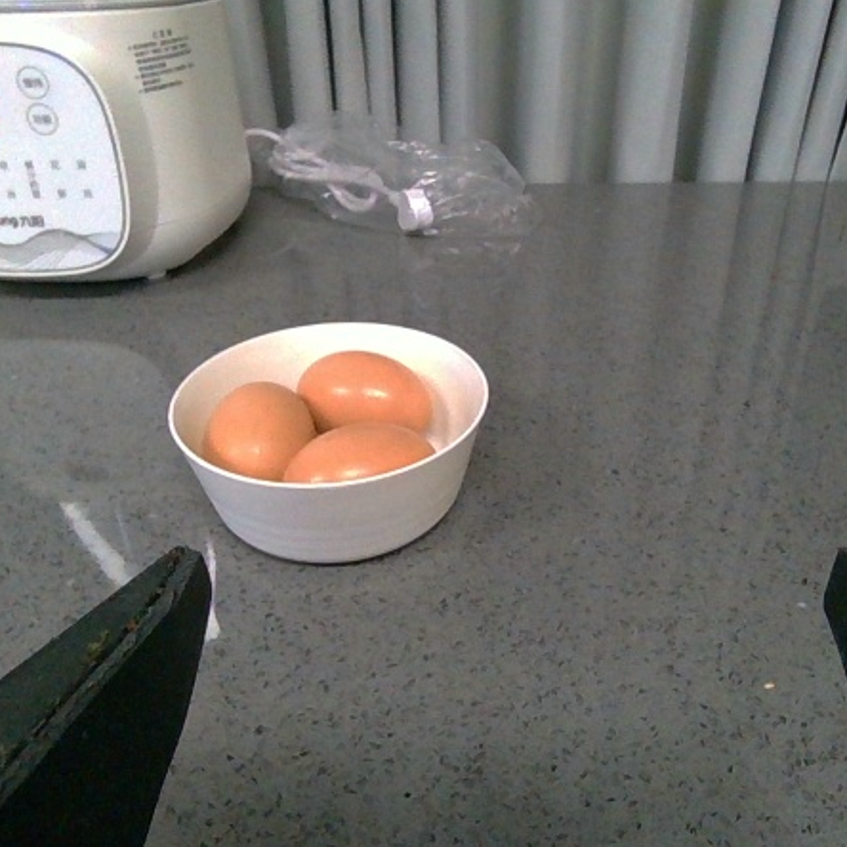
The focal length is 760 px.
Right now, the round white bowl at [346, 521] is 0.153 metres from the gripper tips.
The straight-line distance between the gripper tips and the topmost orange-brown egg at [350, 388] is 0.208 metres.
